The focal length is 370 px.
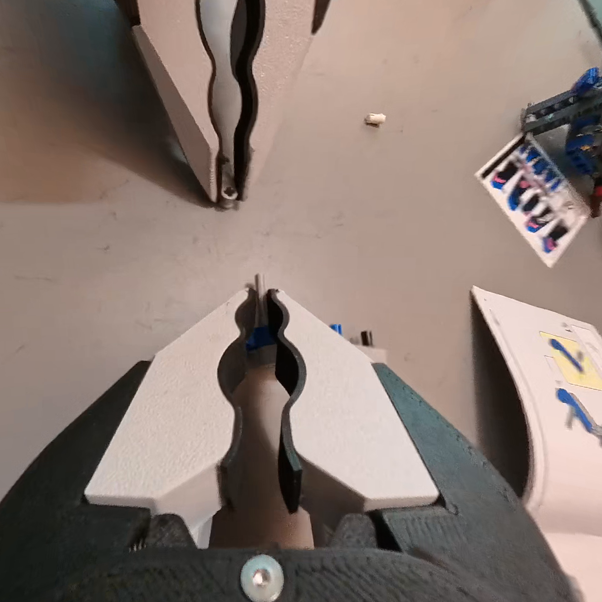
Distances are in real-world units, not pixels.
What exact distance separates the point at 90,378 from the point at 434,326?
0.165m

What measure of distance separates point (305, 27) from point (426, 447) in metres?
0.143

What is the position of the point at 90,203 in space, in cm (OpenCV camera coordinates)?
(-8.5, -3.9, 14.0)

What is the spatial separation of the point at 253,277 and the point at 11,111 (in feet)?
0.379

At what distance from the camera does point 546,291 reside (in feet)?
0.830

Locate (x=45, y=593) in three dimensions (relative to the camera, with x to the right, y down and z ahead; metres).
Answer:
(-0.034, 0.038, 0.042)

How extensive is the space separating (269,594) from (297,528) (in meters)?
0.096

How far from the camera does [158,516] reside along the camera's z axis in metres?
0.056

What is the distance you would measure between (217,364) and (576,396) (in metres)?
0.196

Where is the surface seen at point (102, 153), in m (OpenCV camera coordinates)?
(-0.084, -0.061, 0.149)

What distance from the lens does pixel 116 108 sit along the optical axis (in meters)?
0.159

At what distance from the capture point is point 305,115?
0.209 meters

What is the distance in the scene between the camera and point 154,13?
118 millimetres

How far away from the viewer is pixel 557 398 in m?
0.191

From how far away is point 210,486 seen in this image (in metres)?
0.066

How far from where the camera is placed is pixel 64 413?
0.113m

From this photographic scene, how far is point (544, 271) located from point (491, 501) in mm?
235

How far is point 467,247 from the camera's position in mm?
232
